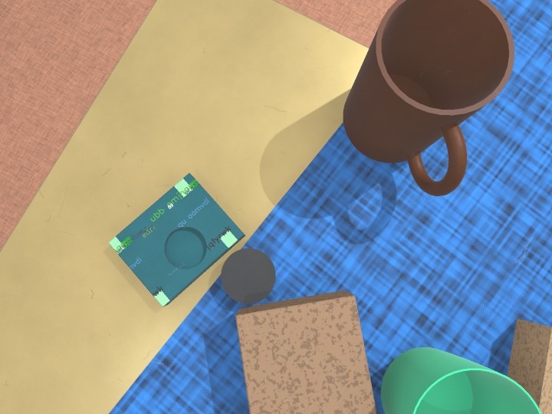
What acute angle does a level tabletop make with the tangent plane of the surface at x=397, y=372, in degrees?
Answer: 86°
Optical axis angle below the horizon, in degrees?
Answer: 83°
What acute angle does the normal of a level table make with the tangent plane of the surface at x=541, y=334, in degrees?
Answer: 0°
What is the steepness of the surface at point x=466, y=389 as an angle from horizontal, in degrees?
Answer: 0°
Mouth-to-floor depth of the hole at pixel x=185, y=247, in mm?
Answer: 6 mm
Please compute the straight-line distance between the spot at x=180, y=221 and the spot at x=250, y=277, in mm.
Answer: 67 mm
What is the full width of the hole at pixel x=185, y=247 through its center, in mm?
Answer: 31 mm
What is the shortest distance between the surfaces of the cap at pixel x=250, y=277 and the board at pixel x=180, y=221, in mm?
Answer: 5 mm
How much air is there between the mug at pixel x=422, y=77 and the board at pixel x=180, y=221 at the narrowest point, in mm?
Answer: 111 mm
